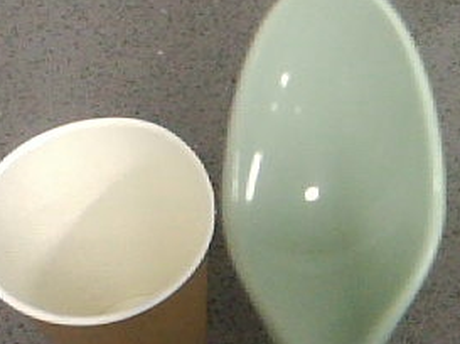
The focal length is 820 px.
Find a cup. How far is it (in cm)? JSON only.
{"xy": [93, 221], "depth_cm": 35.8}
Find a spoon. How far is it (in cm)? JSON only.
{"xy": [332, 174], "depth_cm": 12.6}
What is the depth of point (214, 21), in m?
0.53
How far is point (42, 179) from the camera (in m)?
0.33
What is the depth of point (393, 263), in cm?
12.2
